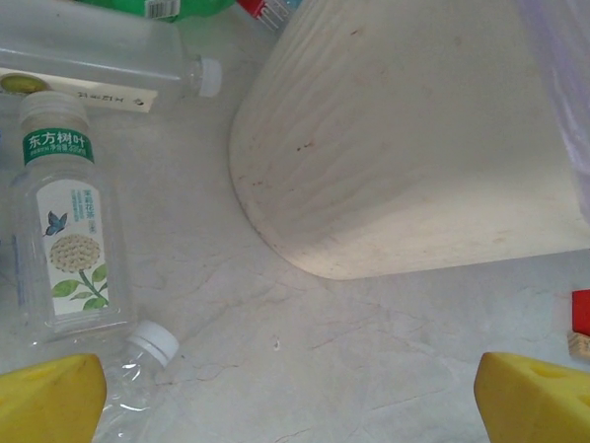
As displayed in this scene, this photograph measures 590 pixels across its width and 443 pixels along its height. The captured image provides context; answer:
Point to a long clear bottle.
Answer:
(96, 54)

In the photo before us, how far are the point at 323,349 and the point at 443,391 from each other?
0.15 metres

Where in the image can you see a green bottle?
[165,3]

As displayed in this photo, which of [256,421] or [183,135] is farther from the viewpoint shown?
[183,135]

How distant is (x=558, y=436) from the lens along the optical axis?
67 millimetres

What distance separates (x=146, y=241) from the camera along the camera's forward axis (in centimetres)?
28.8

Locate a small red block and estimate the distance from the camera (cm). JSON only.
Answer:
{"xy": [588, 310], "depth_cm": 54.3}

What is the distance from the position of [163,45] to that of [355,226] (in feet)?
0.63

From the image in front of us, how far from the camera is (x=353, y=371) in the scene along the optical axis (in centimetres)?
34.9

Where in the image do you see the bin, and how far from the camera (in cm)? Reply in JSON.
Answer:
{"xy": [410, 138], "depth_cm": 17.3}

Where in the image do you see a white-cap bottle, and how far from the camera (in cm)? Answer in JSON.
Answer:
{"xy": [139, 369], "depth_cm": 23.7}

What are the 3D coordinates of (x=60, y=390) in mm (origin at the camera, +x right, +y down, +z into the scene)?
(-47, 34, 75)

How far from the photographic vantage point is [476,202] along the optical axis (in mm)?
169

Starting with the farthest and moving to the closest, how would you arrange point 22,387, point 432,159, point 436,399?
point 436,399 > point 432,159 > point 22,387

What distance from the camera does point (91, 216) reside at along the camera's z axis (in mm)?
219

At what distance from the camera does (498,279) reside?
0.49 m

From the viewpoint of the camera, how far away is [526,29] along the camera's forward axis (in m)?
0.12

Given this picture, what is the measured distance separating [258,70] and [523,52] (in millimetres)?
305

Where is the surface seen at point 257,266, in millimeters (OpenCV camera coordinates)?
(-32, 39, 328)

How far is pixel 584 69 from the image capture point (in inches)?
4.68

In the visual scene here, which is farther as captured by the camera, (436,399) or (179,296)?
(436,399)

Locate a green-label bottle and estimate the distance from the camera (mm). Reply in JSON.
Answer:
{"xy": [66, 238], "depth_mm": 207}

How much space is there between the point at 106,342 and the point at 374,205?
194 millimetres
